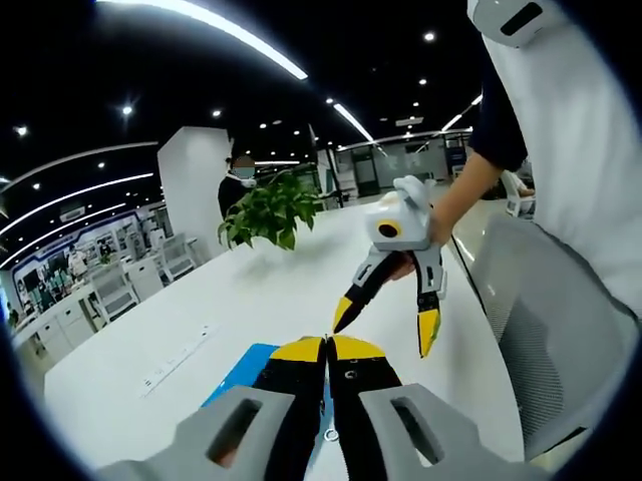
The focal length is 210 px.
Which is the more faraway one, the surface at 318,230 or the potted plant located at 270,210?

The farther one is the surface at 318,230.

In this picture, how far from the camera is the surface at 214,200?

It's 306.4 centimetres away.

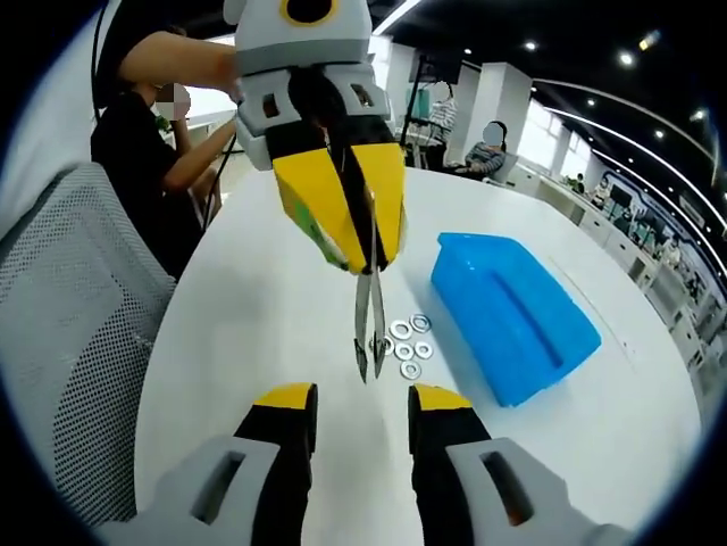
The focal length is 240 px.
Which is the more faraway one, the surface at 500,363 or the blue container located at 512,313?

The farther one is the blue container located at 512,313.

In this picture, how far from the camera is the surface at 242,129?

It's 8.2 centimetres away.

